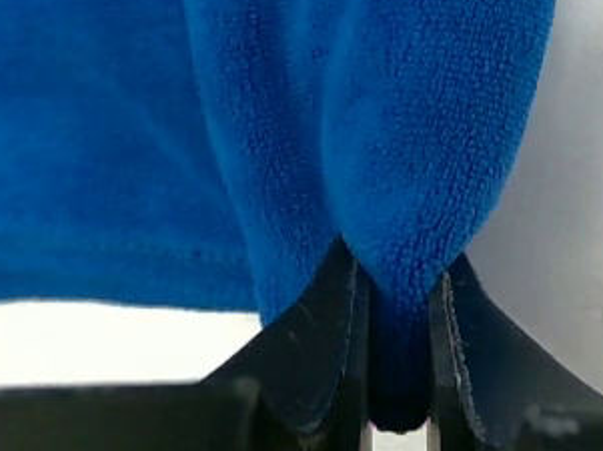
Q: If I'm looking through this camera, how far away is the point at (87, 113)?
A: Relative to the camera, the point at (87, 113) sits at a depth of 18.4 centimetres.
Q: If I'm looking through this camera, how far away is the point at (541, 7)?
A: Relative to the camera, the point at (541, 7) sits at a depth of 12.2 centimetres.
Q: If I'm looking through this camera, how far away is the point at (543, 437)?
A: Relative to the camera, the point at (543, 437) sits at a depth of 3.8 centimetres.
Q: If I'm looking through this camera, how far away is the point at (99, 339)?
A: Relative to the camera, the point at (99, 339) sits at a depth of 20.9 centimetres.
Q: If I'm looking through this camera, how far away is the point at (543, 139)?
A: Relative to the camera, the point at (543, 139) sits at a depth of 15.4 centimetres.
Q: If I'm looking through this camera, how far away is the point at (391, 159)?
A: Relative to the camera, the point at (391, 159) sits at a depth of 12.4 centimetres.
